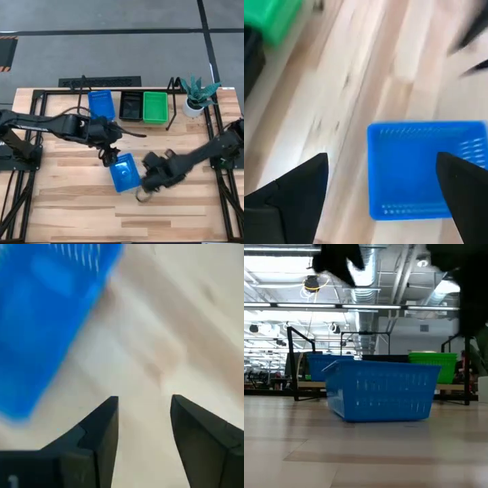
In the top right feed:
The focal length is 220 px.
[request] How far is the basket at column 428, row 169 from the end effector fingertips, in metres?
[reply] 0.237 metres.
